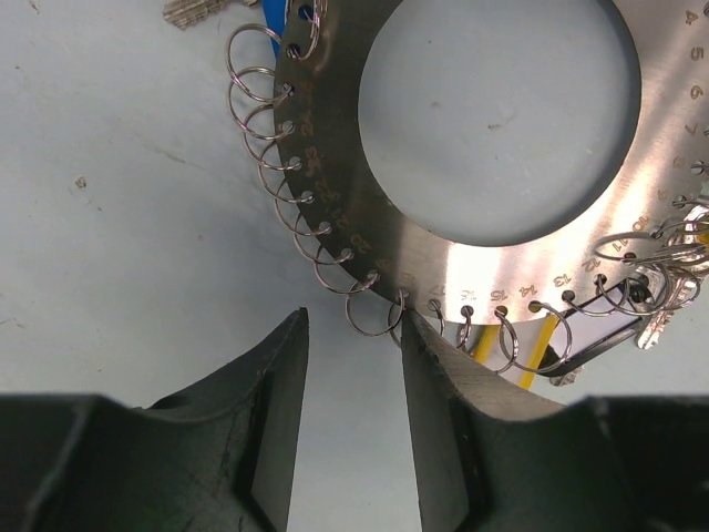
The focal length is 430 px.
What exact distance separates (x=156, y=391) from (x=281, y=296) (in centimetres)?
6.8

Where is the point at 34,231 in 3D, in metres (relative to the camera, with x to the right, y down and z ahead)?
(-0.121, -0.014, 0.161)

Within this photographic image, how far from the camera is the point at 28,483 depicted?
0.102 ft

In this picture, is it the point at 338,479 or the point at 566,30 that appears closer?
the point at 566,30

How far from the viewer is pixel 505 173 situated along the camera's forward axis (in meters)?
0.145

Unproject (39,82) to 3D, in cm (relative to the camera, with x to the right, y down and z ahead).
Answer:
(-10.9, -6.4, 14.7)

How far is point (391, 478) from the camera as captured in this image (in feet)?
0.586

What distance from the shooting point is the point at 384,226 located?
0.147 meters

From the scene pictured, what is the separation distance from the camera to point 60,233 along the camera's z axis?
0.160 metres

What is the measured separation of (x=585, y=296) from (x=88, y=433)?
0.494 ft

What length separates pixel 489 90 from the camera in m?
0.139

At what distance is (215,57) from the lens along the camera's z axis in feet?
0.464

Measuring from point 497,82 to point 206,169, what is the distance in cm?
10.2

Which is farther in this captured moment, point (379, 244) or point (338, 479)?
point (338, 479)

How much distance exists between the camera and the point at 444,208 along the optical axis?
0.149m

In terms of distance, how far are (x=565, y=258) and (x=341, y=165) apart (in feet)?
0.267

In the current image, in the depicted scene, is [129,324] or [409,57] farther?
[129,324]

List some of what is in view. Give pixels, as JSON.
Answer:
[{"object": "split ring", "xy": [371, 311]}, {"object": "keyring", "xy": [332, 178]}]
